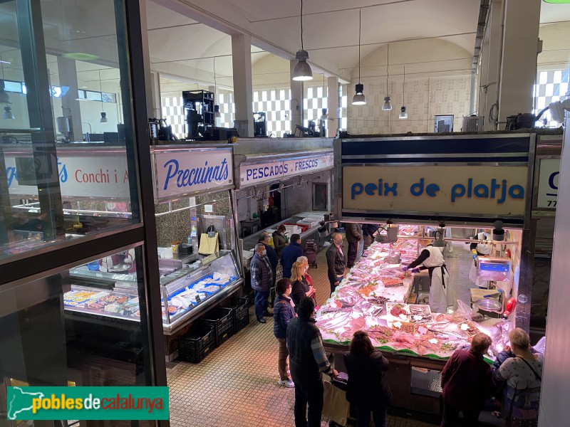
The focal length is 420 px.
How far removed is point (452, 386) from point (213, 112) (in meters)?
6.62

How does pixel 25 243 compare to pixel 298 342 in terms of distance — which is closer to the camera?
pixel 25 243

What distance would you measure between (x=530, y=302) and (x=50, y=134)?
4.29 meters

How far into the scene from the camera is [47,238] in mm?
2230

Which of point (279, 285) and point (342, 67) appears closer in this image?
point (279, 285)

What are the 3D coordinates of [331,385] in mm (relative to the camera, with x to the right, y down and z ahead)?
(523, 1927, 4676)

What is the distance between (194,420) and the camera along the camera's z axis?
16.9 feet

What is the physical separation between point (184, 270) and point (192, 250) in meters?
1.12

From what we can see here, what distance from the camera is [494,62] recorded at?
25.7 ft

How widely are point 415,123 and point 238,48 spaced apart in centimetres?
1244

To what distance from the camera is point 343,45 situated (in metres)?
15.6

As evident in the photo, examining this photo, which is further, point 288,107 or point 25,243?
point 288,107

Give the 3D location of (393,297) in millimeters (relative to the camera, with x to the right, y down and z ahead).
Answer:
(1726, 1330, 6633)

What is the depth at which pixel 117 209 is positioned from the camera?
289cm

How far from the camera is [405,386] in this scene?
5.10m

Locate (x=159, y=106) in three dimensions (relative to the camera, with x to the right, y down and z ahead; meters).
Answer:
(-5.01, -4.27, 16.62)

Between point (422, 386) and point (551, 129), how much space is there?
3.38 metres

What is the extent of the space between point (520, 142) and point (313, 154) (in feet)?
26.8

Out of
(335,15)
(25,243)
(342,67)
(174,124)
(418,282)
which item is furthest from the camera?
(174,124)

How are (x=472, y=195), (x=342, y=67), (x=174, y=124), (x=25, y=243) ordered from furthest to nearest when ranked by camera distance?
(x=174, y=124) > (x=342, y=67) > (x=472, y=195) > (x=25, y=243)

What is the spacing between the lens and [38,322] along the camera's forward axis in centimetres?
246

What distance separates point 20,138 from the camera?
2.25 meters

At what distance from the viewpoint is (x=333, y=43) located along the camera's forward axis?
15008mm
